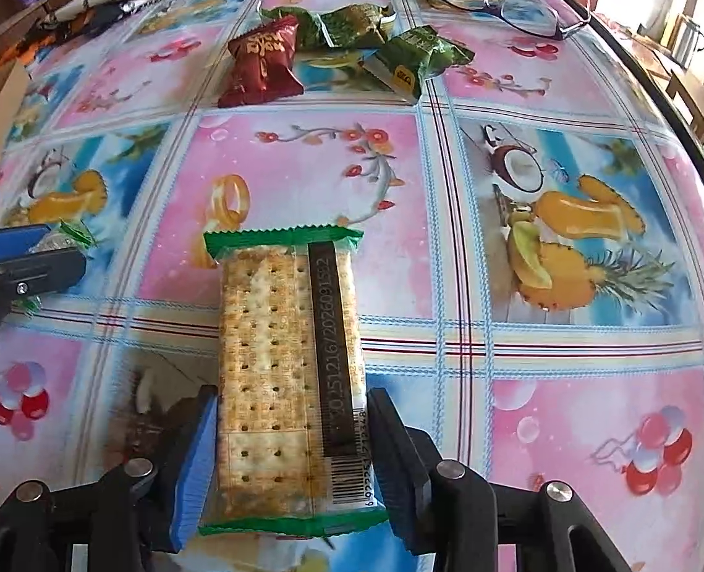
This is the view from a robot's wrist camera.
Using depth, how far is the surface at <334, 482> from the surface at <239, 512> in centimeters? -> About 2.8 cm.
In this picture, how far from the camera is the surface at <504, 117> in centimeters? -> About 20.2 cm.
Estimate the true distance between the surface at <504, 117> and the surface at <340, 215>. Use centimeters. -> About 12.7 cm.
Estimate the distance from the camera to the surface at <334, 482>. Use centimeters. -> About 9.5 cm.
Estimate how far from the lens the surface at <340, 215> is. Use centimeters. -> About 16.8 cm.
what is distance of the surface at <279, 551> to the camera
Use centimeters. -> About 10.6 cm.
